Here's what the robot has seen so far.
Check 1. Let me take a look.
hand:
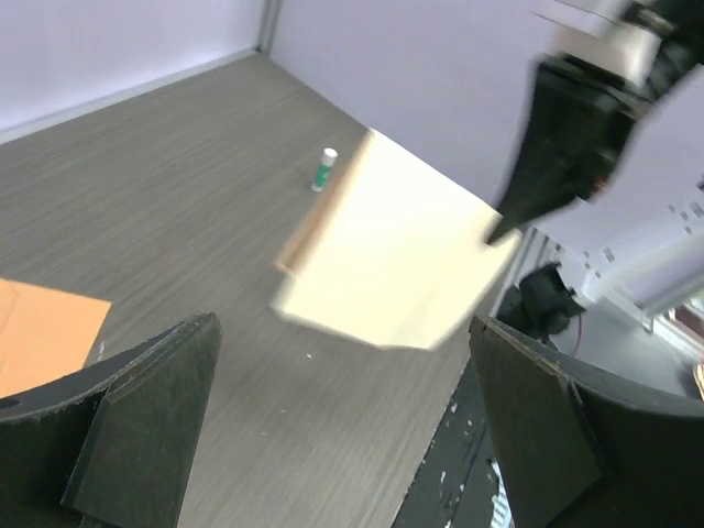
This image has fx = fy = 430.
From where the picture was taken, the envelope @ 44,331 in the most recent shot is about 18.3 inches away.
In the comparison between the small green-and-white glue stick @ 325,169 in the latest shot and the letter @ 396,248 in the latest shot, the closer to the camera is the letter.
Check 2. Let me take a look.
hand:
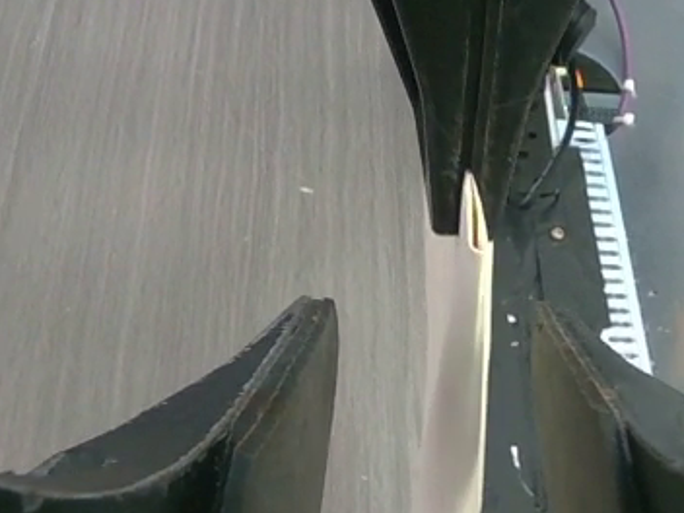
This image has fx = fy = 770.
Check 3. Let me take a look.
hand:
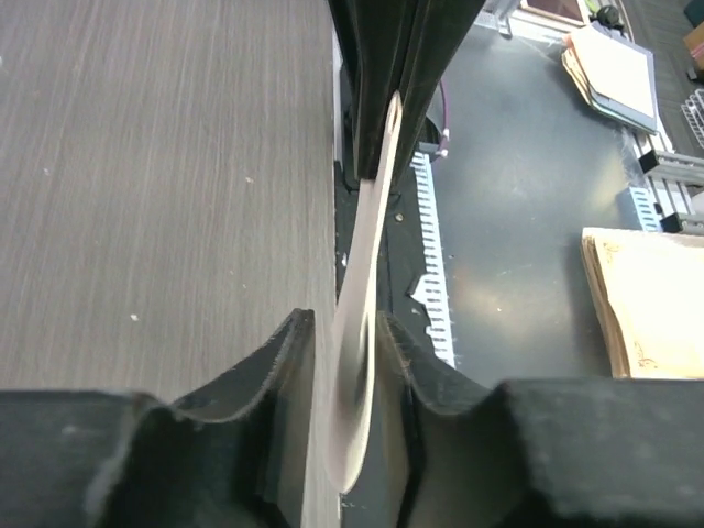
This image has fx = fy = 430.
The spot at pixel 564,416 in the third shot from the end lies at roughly 3.3 inches from the camera.
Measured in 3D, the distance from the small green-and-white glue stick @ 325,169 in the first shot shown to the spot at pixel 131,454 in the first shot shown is 25.8 inches.
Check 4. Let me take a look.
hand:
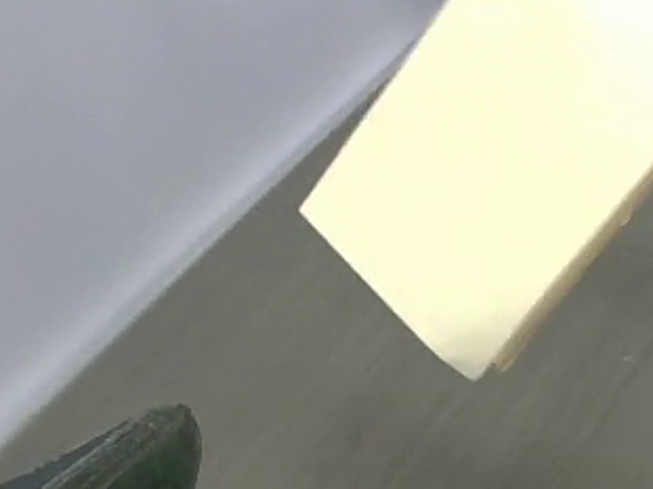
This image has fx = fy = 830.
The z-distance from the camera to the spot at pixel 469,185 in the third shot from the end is 6.0 inches.
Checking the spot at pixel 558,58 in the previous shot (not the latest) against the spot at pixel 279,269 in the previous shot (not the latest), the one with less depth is the spot at pixel 279,269 in the previous shot (not the latest).
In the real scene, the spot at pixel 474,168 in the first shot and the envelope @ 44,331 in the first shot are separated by 30.5 inches, point to point.
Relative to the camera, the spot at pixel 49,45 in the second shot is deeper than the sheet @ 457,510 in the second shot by 15.7 inches.
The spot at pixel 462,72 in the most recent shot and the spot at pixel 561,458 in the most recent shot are 13.5 inches apart.
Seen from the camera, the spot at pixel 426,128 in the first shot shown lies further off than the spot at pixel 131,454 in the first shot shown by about 31.7 inches.
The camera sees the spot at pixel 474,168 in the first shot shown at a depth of 35.1 inches.
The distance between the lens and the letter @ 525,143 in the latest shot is 9.8 inches.
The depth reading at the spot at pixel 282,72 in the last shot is 34.0 inches.
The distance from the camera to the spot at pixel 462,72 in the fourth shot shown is 10.4 inches.
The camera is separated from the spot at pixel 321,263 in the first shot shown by 10.8 inches.
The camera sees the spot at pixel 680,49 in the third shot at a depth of 106.5 inches.
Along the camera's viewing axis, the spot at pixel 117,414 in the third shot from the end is 17.7 inches out.
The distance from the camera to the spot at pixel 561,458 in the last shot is 20.6 inches.
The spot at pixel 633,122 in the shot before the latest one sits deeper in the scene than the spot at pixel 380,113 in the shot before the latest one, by 22.4 inches.
